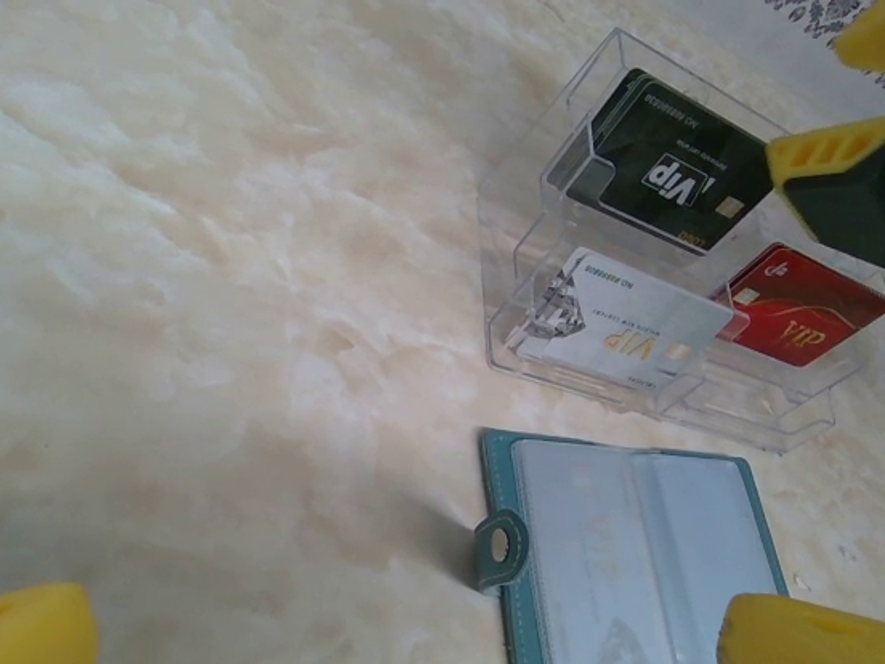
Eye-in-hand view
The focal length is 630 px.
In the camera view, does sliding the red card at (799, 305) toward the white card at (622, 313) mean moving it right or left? left
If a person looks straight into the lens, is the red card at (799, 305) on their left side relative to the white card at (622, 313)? yes
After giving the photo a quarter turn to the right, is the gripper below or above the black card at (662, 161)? above
